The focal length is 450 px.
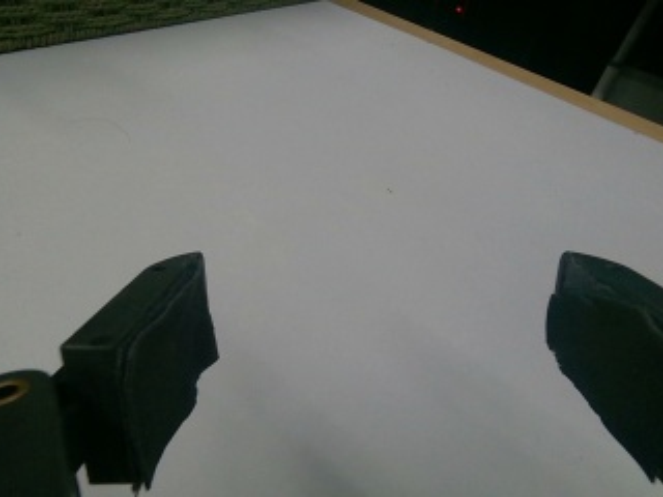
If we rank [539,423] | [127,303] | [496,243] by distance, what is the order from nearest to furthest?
1. [127,303]
2. [539,423]
3. [496,243]

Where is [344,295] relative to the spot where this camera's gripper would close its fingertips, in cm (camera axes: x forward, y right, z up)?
(7.2, -0.5, -1.0)

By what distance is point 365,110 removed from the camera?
1.001 ft

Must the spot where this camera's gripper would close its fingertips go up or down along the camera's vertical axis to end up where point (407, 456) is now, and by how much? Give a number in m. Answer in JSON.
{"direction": "down", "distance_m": 0.057}

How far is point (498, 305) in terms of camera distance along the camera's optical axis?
7.56 inches

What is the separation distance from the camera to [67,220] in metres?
0.192

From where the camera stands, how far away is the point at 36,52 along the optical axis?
298 mm

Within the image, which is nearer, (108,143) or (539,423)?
(539,423)

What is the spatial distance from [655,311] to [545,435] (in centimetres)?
10.2

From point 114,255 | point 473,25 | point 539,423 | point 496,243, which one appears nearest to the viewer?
point 539,423

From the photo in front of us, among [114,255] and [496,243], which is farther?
[496,243]

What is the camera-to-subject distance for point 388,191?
240mm

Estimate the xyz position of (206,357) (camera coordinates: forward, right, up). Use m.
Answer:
(0.089, -0.025, -0.021)

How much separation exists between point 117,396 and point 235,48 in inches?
13.29

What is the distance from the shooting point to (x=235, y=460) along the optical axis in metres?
0.132

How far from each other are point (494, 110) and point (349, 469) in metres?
0.289

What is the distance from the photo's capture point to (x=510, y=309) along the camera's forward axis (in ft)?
0.629

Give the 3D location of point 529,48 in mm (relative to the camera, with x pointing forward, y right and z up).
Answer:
(1398, 622, 629)

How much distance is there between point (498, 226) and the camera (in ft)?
0.762

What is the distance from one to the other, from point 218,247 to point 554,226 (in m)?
0.175

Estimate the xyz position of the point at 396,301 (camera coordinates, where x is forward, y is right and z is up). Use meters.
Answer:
(0.186, 0.027, -0.022)

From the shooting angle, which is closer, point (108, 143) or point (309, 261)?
point (309, 261)

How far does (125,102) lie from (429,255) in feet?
0.656

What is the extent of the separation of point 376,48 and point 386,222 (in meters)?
0.236

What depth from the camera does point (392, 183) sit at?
0.247 meters

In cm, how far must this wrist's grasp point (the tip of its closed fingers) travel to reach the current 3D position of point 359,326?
6.5

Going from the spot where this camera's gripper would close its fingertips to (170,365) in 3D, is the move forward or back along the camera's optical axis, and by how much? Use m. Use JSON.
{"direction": "back", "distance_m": 0.037}
